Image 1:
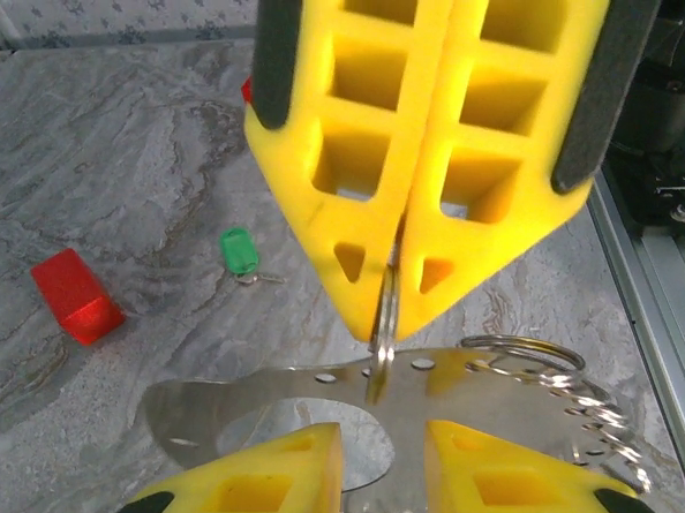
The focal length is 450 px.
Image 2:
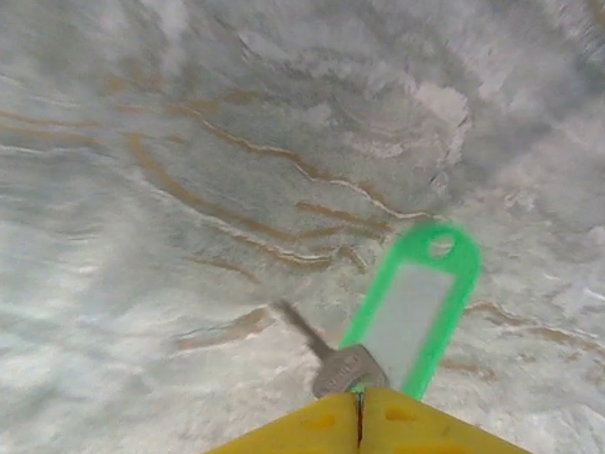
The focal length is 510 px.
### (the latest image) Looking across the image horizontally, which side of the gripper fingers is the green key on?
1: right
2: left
1: right

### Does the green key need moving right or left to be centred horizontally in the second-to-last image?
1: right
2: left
1: right

